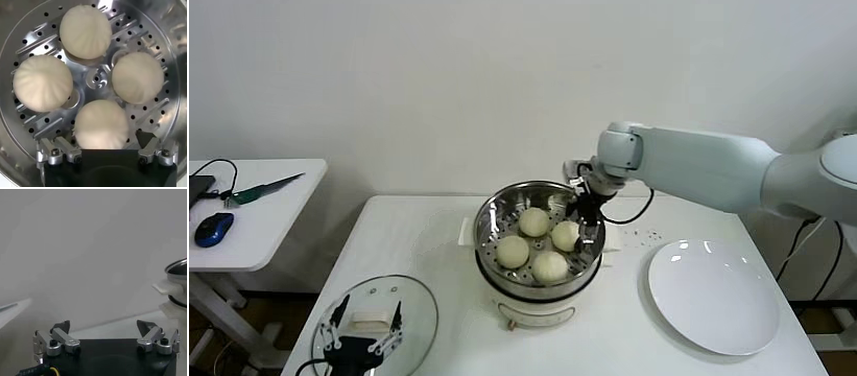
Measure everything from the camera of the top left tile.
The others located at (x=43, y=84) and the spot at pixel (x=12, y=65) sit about 76 mm from each other.
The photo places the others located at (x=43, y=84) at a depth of 199 mm.
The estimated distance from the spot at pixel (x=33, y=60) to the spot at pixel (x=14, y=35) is 70 mm.
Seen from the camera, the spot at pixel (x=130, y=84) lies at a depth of 238 mm.
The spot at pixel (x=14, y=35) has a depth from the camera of 246 mm.
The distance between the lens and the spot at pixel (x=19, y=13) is 238 mm.
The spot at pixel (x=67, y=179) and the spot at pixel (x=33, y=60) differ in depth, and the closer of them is the spot at pixel (x=67, y=179).
